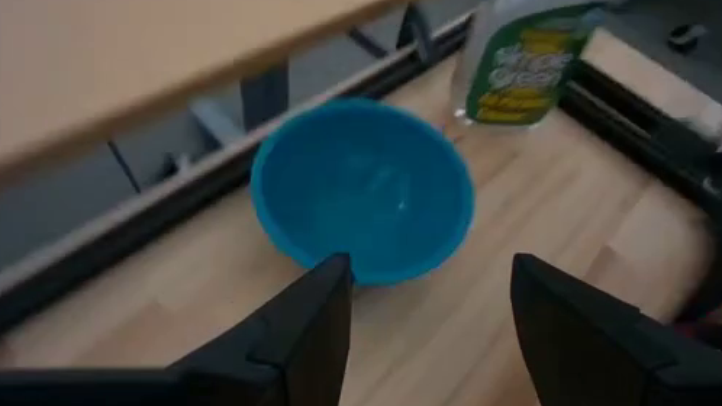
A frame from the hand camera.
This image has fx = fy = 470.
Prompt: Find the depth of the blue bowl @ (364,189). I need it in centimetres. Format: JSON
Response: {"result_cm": 38.5}

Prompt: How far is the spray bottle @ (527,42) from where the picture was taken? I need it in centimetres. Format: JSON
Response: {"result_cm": 37.9}

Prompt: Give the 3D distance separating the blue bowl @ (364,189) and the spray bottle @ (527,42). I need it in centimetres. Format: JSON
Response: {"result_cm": 18.2}

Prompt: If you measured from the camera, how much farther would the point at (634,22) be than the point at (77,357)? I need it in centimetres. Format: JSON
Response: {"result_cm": 202.1}

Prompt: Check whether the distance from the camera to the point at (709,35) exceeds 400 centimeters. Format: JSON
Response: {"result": false}

